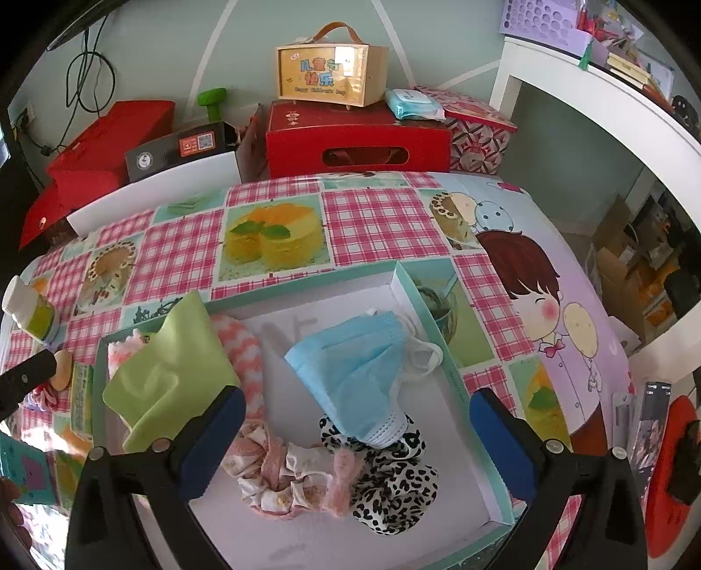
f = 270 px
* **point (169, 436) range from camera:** 11.8cm
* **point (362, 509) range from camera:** 11.8cm
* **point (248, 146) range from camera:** 37.8cm
